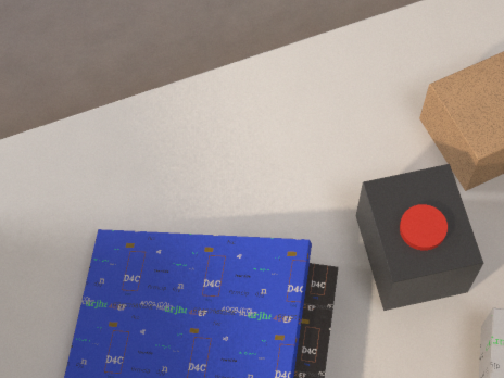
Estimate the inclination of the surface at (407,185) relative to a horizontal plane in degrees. 0 deg
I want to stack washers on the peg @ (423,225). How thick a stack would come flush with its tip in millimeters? 6 mm
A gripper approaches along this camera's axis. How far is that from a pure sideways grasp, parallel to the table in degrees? 65 deg
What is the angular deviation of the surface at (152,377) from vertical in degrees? 77 deg
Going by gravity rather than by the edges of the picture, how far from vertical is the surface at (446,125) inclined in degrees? 0 deg
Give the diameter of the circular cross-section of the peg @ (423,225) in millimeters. 34 mm
